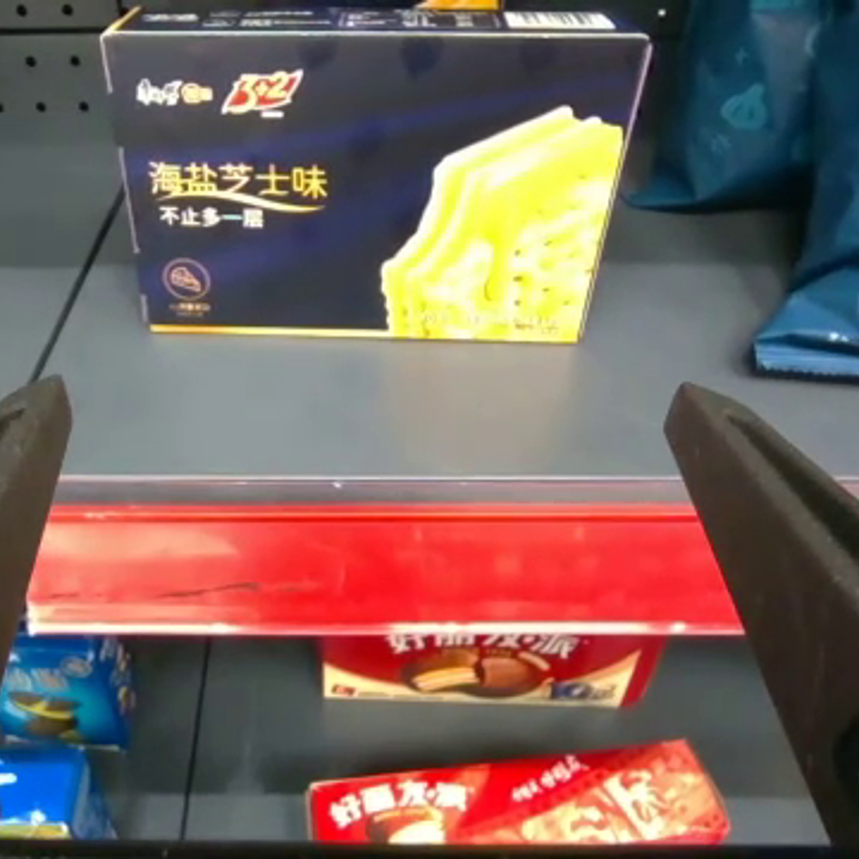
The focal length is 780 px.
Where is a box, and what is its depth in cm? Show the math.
Location: (382, 180)
Edge pixels: (119, 164), (620, 178)
Size in pixels = √((620 - 119)² + (178 - 164)²) = 501 px
True size ≈ 18.3 cm
Distance = focal length × true size / size in pixels = 780 × 18.3 / 501 = 28.5 cm
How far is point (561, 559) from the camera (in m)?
0.24
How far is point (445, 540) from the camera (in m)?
0.24
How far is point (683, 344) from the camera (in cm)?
31.3
